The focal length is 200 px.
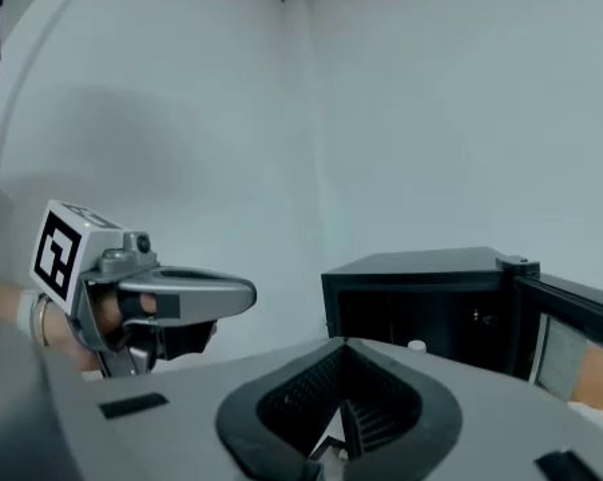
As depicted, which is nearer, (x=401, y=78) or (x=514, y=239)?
(x=514, y=239)

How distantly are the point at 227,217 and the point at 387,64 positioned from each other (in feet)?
2.660

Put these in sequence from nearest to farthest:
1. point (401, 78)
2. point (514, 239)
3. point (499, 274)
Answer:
1. point (499, 274)
2. point (514, 239)
3. point (401, 78)

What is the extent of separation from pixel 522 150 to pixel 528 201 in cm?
16.1

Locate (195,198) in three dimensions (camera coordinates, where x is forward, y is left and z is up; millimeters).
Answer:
(568, 305, 119)

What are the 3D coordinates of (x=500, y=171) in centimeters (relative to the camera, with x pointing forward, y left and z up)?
(40.3, -57.9, 21.8)

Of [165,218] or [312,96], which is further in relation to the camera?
[312,96]

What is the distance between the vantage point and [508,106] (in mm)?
350

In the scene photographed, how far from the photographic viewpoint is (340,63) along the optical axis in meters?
0.707

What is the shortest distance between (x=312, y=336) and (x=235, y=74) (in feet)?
3.603

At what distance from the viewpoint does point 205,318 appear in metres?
0.144

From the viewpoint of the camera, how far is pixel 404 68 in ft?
1.813

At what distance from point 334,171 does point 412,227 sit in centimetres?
36.3

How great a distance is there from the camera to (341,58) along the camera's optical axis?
2.302ft

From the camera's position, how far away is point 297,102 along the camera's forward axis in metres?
0.813

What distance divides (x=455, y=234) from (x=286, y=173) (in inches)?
26.80

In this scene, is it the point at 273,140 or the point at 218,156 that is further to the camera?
the point at 273,140

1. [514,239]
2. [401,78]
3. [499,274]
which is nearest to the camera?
[499,274]

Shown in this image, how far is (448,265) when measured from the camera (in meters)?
0.312

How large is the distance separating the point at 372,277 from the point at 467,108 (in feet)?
2.093

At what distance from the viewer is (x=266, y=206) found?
0.752 m

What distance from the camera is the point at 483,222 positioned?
453 mm

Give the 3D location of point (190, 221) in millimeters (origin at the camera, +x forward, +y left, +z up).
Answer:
(555, 311, 54)
